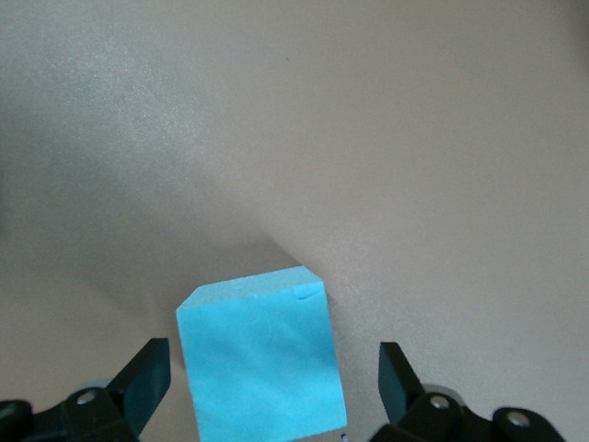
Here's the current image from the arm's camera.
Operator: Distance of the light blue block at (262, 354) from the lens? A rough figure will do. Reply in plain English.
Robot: Along the camera's viewing axis, the light blue block at (262, 354) is 138 millimetres out.
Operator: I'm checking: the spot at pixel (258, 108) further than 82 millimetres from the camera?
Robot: yes
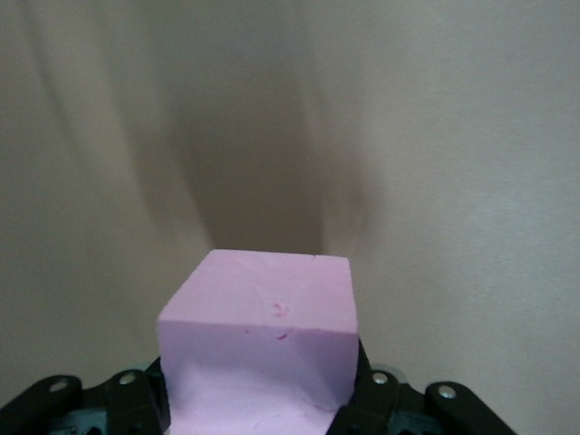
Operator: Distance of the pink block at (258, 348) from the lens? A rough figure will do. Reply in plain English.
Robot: Along the camera's viewing axis, the pink block at (258, 348) is 111 millimetres out.
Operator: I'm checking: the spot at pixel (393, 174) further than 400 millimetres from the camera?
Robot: no
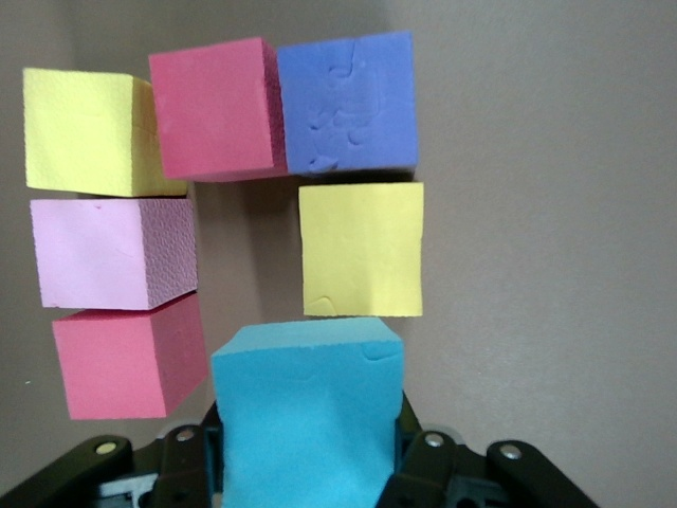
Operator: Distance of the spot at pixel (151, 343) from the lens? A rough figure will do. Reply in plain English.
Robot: Along the camera's viewing axis, the spot at pixel (151, 343) is 220 millimetres out.
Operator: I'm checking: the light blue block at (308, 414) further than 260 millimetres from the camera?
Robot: no
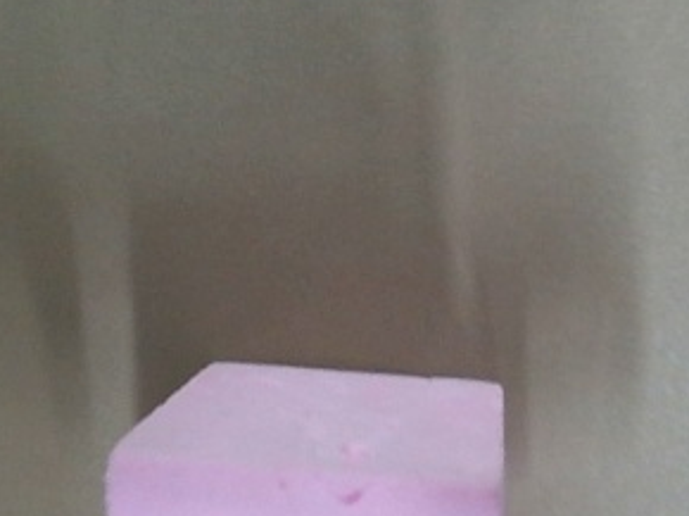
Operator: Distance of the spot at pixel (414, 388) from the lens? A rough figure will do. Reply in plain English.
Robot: Along the camera's viewing axis, the spot at pixel (414, 388) is 184 millimetres out.
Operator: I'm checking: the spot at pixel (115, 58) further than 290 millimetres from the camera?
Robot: no
